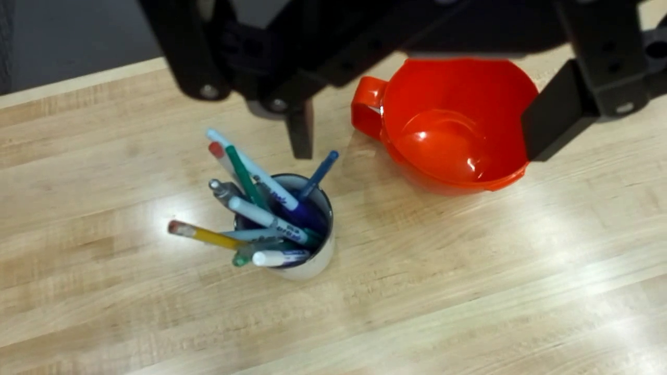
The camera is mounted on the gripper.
Tell me how far into the scene the point at (226, 262) sits, measured from the camera.
(a) 67 cm
(b) 34 cm
=> (b)
How far does the point at (466, 201) lie from the point of view of this shot?
(a) 53 cm
(b) 23 cm
(c) 15 cm
(d) 35 cm
=> (d)
